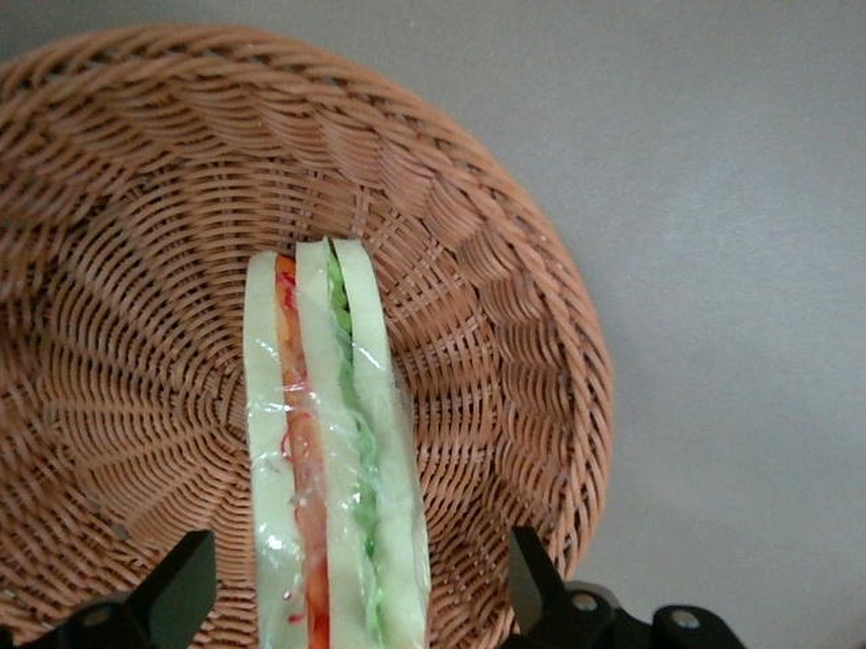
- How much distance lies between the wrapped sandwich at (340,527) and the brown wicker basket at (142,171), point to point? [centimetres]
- It comes to 16.4 centimetres.
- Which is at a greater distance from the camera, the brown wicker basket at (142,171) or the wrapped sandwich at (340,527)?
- The brown wicker basket sits farther back.
